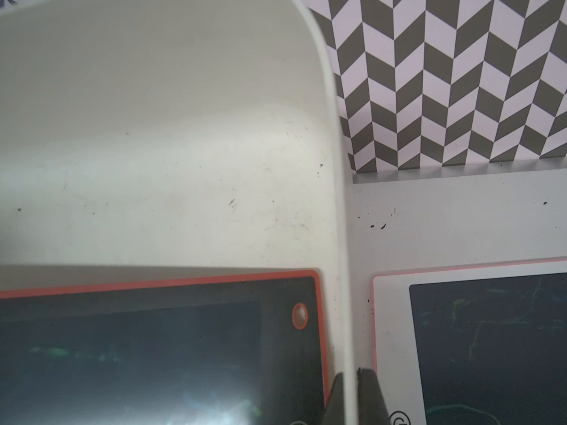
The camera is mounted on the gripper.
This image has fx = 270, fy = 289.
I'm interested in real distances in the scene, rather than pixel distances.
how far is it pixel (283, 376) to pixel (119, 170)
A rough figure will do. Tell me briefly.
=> Just about 12 centimeters.
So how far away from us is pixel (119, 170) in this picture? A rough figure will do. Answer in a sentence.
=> I'd estimate 15 centimeters.
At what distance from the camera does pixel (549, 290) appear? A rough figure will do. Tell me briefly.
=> Estimated at 16 centimeters.
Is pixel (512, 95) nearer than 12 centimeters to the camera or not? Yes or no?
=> No.
